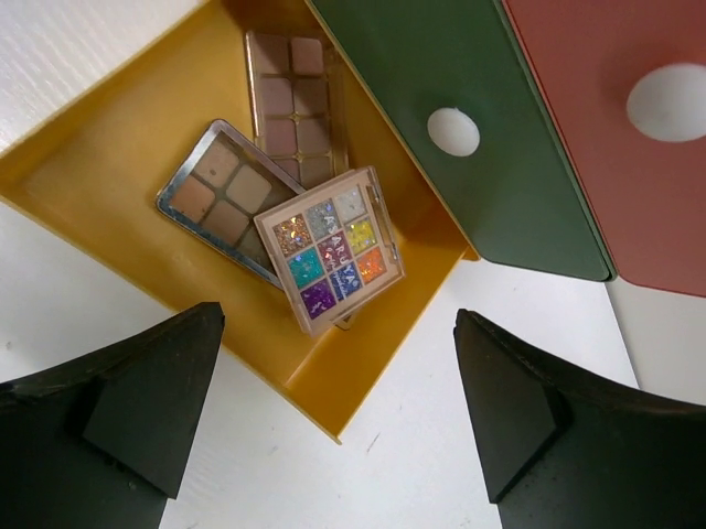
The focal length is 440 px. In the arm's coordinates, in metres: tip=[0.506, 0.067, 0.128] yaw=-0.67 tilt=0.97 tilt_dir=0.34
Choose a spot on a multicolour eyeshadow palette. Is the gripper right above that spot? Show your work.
Multicolour eyeshadow palette: pixel (329, 239)
Spot straight below the gripper: (220, 280)
Error right in the picture ~ 0.047 m
Error up in the picture ~ 0.023 m
Picture right, in the arm's axes = (cos(yaw), sin(yaw)) = (cos(-0.67), sin(-0.67)) = (0.784, -0.621)
Picture up, in the arm's axes = (-sin(yaw), cos(yaw)) = (0.621, 0.784)
Move = error right * picture right + error up * picture up = 0.047 * (0.784, -0.621) + 0.023 * (0.621, 0.784) = (0.051, -0.011) m
Goal = tip + move = (0.506, 0.067) + (0.051, -0.011) = (0.557, 0.056) m
Length of the move = sqrt(0.051**2 + (-0.011)**2) = 0.052 m
Lined up (within 0.02 m)? 0.052 >= 0.02, so no
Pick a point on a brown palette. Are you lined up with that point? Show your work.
Brown palette: pixel (295, 83)
Spot straight below the gripper: (220, 280)
Error right in the picture ~ 0.038 m
Error up in the picture ~ 0.107 m
Picture right, in the arm's axes = (cos(yaw), sin(yaw)) = (cos(-0.67), sin(-0.67)) = (0.784, -0.621)
Picture up, in the arm's axes = (-sin(yaw), cos(yaw)) = (0.621, 0.784)
Move = error right * picture right + error up * picture up = 0.038 * (0.784, -0.621) + 0.107 * (0.621, 0.784) = (0.096, 0.060) m
Goal = tip + move = (0.506, 0.067) + (0.096, 0.060) = (0.602, 0.127) m
Length of the move = sqrt(0.096**2 + 0.060**2) = 0.113 m
Lined up (within 0.02 m)? 0.113 >= 0.02, so no
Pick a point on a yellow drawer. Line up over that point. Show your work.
Yellow drawer: pixel (86, 175)
Spot straight below the gripper: (220, 280)
Error right in the picture ~ -0.060 m
Error up in the picture ~ 0.052 m
Picture right, in the arm's axes = (cos(yaw), sin(yaw)) = (cos(-0.67), sin(-0.67)) = (0.784, -0.621)
Picture up, in the arm's axes = (-sin(yaw), cos(yaw)) = (0.621, 0.784)
Move = error right * picture right + error up * picture up = -0.060 * (0.784, -0.621) + 0.052 * (0.621, 0.784) = (-0.015, 0.078) m
Goal = tip + move = (0.506, 0.067) + (-0.015, 0.078) = (0.491, 0.145) m
Length of the move = sqrt((-0.015)**2 + 0.078**2) = 0.079 m
Lined up to begin with (within 0.02 m)? 0.079 >= 0.02, so no
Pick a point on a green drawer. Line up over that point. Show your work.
Green drawer: pixel (425, 55)
Spot straight below the gripper: (220, 280)
Error right in the picture ~ 0.031 m
Error up in the picture ~ 0.091 m
Picture right, in the arm's axes = (cos(yaw), sin(yaw)) = (cos(-0.67), sin(-0.67)) = (0.784, -0.621)
Picture up, in the arm's axes = (-sin(yaw), cos(yaw)) = (0.621, 0.784)
Move = error right * picture right + error up * picture up = 0.031 * (0.784, -0.621) + 0.091 * (0.621, 0.784) = (0.081, 0.052) m
Goal = tip + move = (0.506, 0.067) + (0.081, 0.052) = (0.587, 0.119) m
Length of the move = sqrt(0.081**2 + 0.052**2) = 0.096 m
Lined up to begin with (within 0.02 m)? 0.096 >= 0.02, so no
